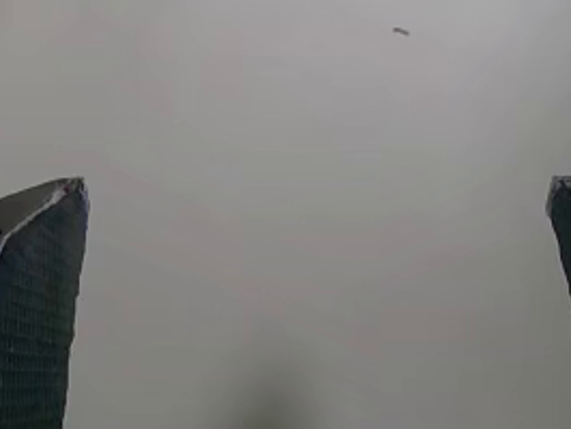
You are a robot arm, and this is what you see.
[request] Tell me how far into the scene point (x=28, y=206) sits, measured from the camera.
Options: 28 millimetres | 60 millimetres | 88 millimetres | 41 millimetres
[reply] 88 millimetres
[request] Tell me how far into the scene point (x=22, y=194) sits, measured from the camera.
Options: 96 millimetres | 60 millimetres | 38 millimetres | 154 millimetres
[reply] 96 millimetres
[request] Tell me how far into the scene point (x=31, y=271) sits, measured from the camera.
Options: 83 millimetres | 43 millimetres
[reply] 83 millimetres
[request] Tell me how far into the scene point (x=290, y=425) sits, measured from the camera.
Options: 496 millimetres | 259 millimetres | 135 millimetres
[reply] 135 millimetres
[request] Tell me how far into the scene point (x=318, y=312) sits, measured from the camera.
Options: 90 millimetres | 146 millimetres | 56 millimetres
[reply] 146 millimetres
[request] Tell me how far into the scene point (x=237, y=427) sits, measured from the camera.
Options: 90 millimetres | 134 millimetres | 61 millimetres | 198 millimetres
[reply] 134 millimetres
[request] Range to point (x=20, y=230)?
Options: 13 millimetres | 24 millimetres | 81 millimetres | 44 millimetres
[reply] 81 millimetres
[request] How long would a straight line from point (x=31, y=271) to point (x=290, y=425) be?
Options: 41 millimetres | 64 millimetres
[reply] 64 millimetres
